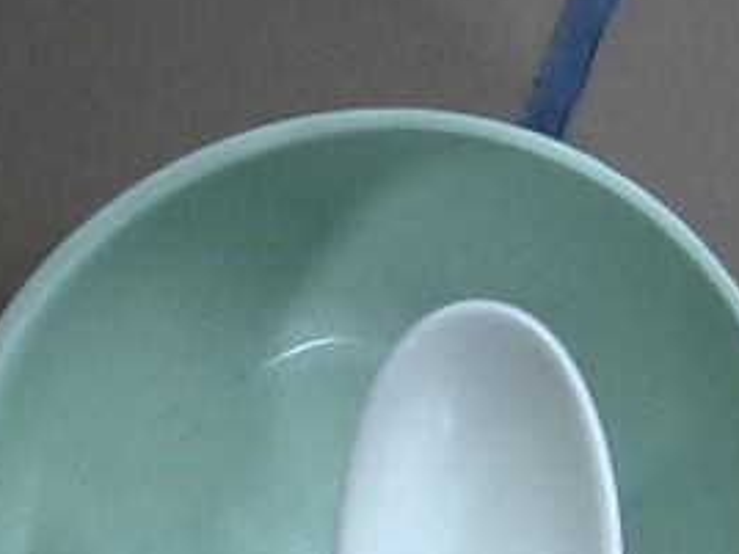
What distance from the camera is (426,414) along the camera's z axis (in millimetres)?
176

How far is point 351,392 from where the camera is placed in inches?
9.28

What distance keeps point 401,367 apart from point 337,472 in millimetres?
61

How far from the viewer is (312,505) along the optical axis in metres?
0.234

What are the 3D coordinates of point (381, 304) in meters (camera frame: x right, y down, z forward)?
(0.002, 0.005, 0.231)

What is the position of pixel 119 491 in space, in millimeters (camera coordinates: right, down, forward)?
(-44, 38, 223)

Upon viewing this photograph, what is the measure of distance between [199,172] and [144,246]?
0.67 inches

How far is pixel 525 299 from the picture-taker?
0.221 m

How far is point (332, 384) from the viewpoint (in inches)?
9.25

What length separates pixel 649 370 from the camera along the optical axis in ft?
0.707

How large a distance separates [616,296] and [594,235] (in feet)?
0.043

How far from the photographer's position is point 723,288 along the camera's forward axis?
0.649 ft

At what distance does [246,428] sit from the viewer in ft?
0.759

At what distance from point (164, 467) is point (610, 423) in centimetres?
8.0

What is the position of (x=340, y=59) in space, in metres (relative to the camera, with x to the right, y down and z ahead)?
(-0.005, -0.040, 0.240)

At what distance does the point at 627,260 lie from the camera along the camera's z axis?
20.4cm
